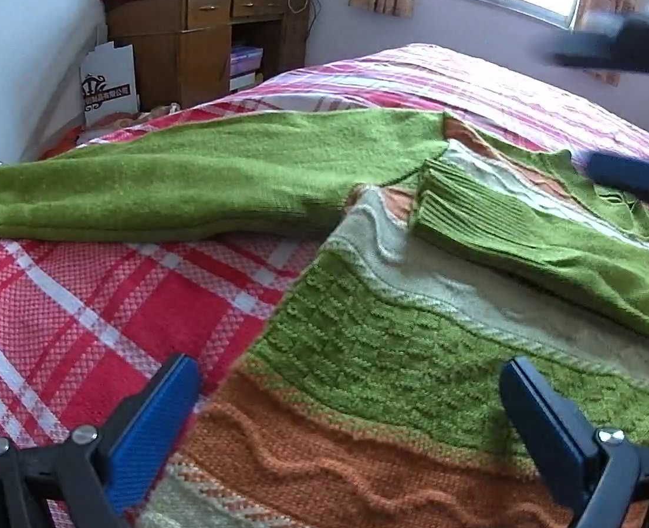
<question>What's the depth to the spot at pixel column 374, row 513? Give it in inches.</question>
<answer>2.8 inches.</answer>
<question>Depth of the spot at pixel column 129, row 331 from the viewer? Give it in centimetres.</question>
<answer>10.7 centimetres.</answer>
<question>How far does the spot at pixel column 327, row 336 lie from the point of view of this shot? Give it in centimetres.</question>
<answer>10.4 centimetres.</answer>
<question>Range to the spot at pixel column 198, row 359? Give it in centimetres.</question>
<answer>10.4 centimetres.</answer>
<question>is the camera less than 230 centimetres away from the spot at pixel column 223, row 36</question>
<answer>Yes.</answer>
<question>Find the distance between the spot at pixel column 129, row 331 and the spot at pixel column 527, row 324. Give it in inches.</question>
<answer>5.6 inches.</answer>
